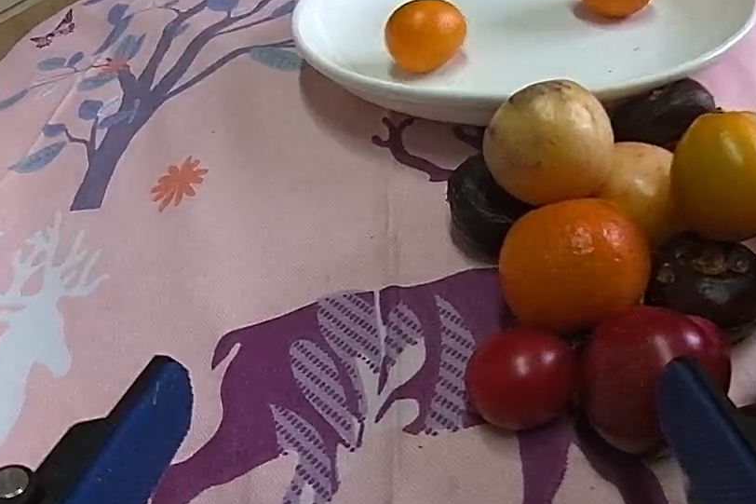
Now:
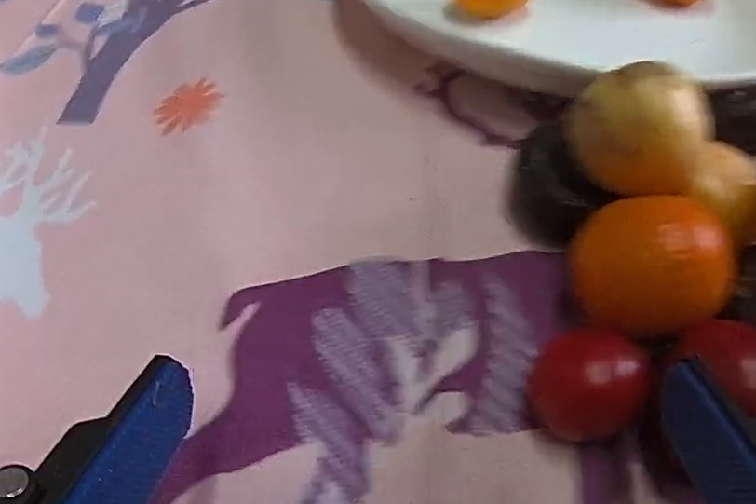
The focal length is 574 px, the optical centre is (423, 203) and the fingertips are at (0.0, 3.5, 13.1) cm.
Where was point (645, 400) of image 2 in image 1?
[572, 388]
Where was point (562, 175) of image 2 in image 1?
[489, 197]
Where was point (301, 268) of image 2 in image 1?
[278, 309]
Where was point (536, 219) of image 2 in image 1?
[476, 240]
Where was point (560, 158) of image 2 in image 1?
[486, 182]
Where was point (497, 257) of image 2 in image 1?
[445, 278]
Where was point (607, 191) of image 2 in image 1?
[526, 204]
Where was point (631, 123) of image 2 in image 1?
[529, 140]
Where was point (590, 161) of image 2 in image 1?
[504, 180]
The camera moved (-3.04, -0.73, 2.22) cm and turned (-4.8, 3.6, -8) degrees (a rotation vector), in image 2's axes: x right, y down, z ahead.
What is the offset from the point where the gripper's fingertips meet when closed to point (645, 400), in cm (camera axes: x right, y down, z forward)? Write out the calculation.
Same point in image 1: (572, 388)
Lens distortion: too large to triangulate
Estimated depth ~ 12.9 cm
Right of the camera ~ 5.5 cm
Down from the camera ~ 4.9 cm
Offset = (right, down, depth) - fingertips = (5.5, 4.9, 12.9) - (0.0, 3.5, 13.1) = (5.5, 1.4, -0.2) cm
If I closed now, would that point be between the fingertips? no
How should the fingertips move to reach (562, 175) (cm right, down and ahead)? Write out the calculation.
Same point in image 1: (489, 197)
Lens distortion: small
Without the rotation = (489, 197) rotated by (4.8, -3.6, 8) degrees = (456, 156)
Shift in x = 456 - 562 = -106 px
Pixels from centre = 456 - 423 = 33 px
Depth = (focal length * move right - pixels from centre * move ahead) / shift = (574 * (-3.04) - 33 * 2.22) / (-106) = (-1744.96 - 73.26) / (-106) = -1818.22 / (-106) = 17.2 cm
Right of the camera = (x - centre x) * depth / focal length = (562 - 423) * 17.2 / 574 = 4.2 cm
Down from the camera = (y - centre y) * depth / focal length = (175 - 203) * 17.2 / 574 = -0.8 cm
Offset = (right, down, depth) - fingertips = (4.2, -0.8, 17.2) - (0.0, 3.5, 13.1) = (4.2, -4.3, 4.1) cm
If I closed now, would that point be between the fingertips? no
